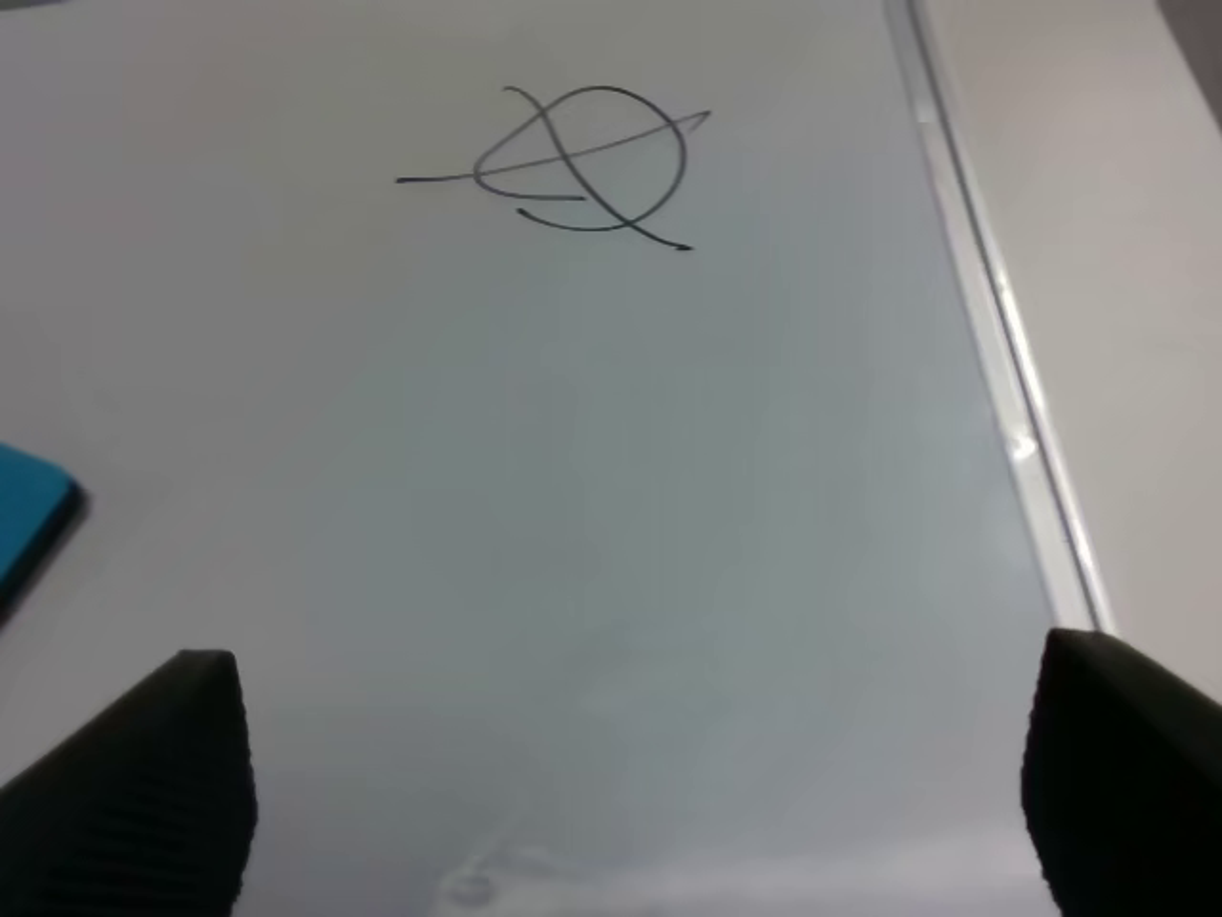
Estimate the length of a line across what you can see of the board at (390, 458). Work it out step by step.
Physical span ≈ 38.6 cm
Endpoints: (44, 458), (1032, 458)
Apparent span = 1032 - 44 = 988 px
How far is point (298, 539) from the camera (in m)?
0.436
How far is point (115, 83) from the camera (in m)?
0.606
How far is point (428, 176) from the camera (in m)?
0.535
